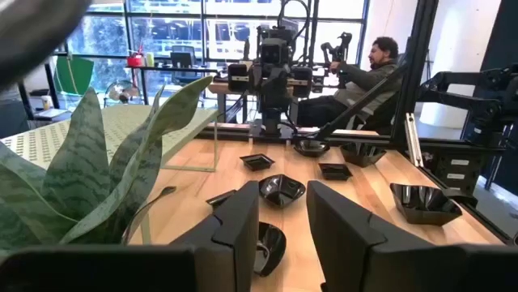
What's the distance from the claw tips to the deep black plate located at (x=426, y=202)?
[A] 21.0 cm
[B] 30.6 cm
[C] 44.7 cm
C
